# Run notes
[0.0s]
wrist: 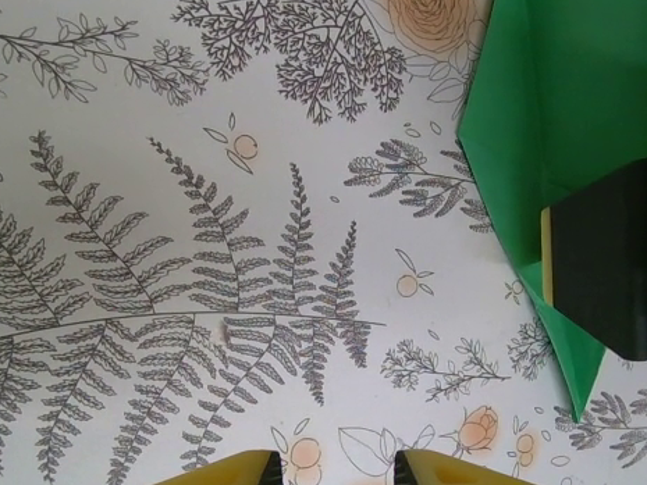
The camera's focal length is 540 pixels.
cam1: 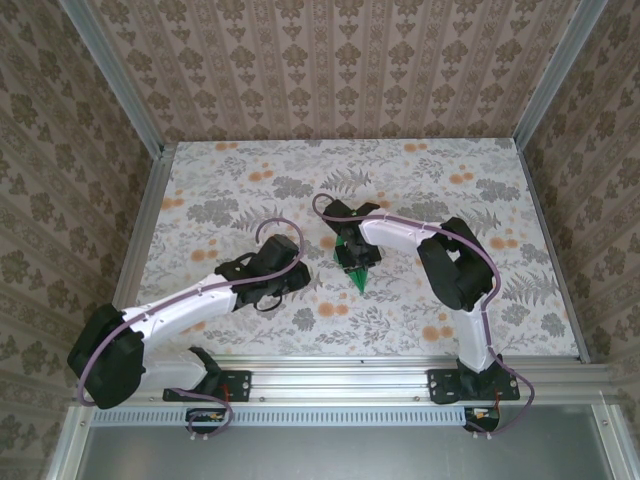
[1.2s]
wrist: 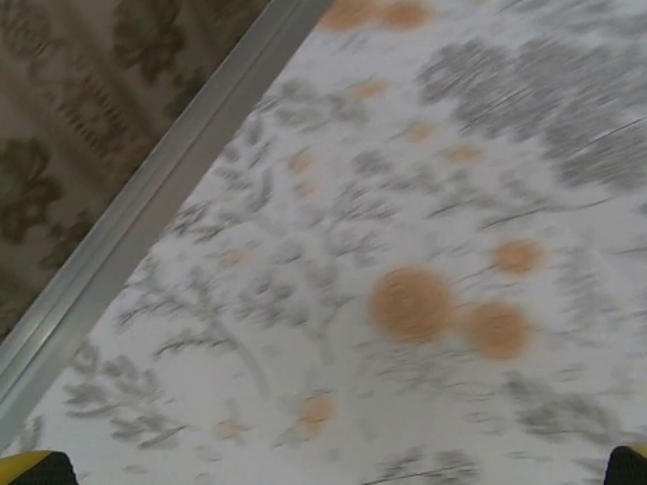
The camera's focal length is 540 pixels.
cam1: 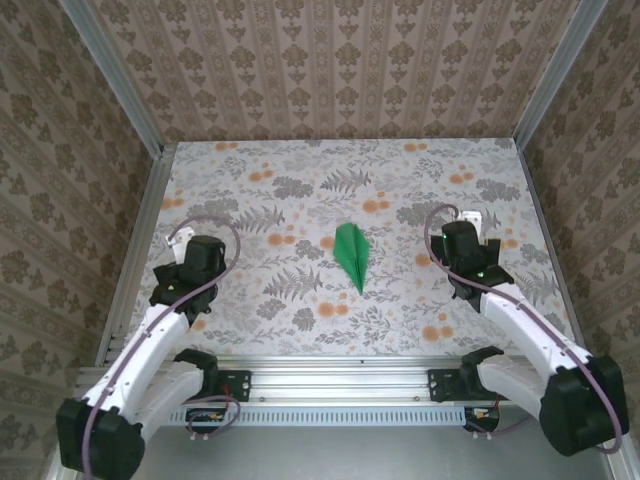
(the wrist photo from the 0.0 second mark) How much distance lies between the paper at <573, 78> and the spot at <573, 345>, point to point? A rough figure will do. 4 inches.
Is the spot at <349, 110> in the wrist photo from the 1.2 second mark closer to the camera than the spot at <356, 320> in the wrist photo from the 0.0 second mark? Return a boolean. False
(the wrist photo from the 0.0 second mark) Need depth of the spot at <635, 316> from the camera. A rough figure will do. 6 inches.
